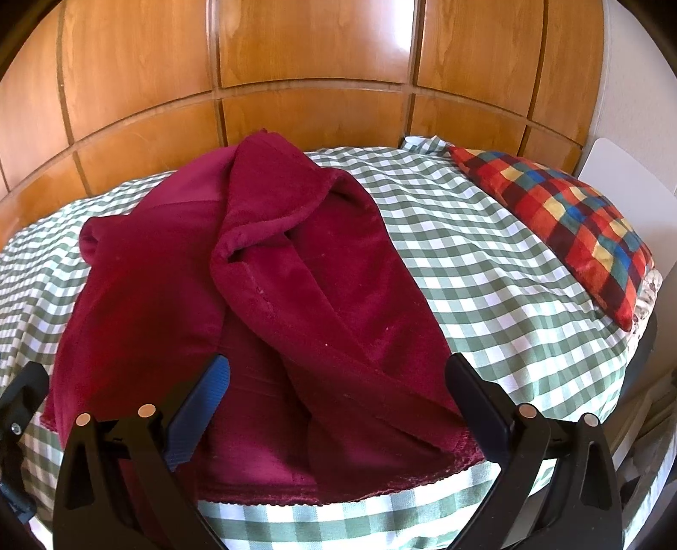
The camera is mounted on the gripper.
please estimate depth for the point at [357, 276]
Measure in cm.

Approximately 22.8 centimetres

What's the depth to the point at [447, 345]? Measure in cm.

Approximately 17.4 centimetres

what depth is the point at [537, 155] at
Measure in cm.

Approximately 64.4 centimetres

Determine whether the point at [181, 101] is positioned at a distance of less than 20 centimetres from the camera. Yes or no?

No

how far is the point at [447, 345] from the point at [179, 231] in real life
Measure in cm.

Approximately 24.9 centimetres

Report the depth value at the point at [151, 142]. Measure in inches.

Approximately 17.0 inches

